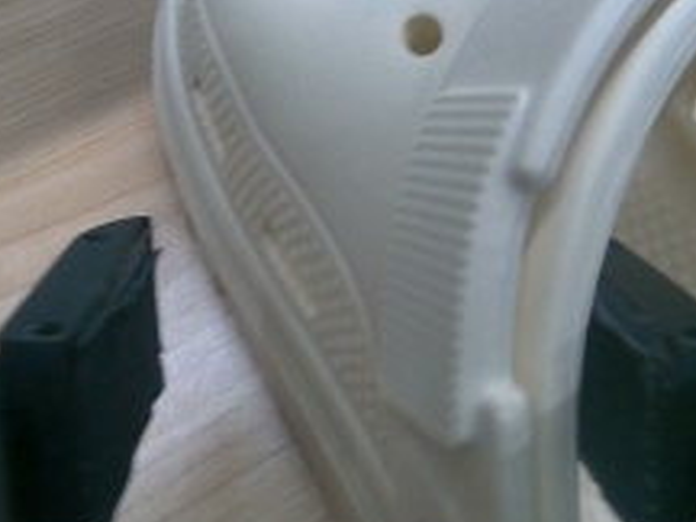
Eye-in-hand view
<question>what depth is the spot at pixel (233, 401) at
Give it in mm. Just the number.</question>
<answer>149</answer>
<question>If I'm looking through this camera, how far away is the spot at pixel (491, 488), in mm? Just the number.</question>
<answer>74</answer>
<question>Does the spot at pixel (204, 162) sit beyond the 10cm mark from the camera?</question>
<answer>yes</answer>
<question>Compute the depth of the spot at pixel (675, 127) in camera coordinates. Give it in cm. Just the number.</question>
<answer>18.1</answer>
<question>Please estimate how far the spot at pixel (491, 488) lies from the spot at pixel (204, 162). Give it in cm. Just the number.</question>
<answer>8.4</answer>
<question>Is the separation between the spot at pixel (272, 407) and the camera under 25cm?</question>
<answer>yes</answer>
